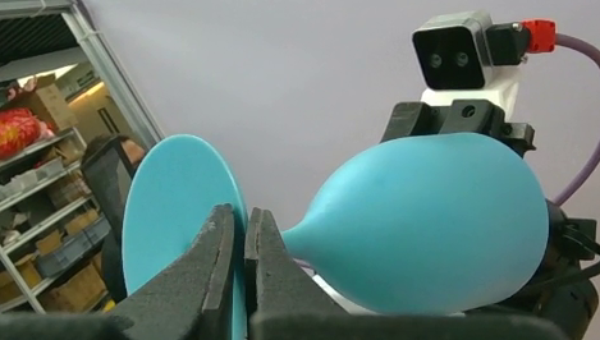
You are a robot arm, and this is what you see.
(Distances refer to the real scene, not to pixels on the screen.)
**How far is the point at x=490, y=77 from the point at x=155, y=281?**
about 28.1 cm

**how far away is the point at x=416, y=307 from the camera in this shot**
about 21.5 cm

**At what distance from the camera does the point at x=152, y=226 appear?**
about 17.3 cm

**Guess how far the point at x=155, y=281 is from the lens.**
about 9.2 cm

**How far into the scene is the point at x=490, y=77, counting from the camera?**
about 32.7 cm

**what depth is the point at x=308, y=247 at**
about 19.1 cm

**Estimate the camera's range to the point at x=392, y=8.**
about 75.8 cm

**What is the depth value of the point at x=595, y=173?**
about 77.3 cm

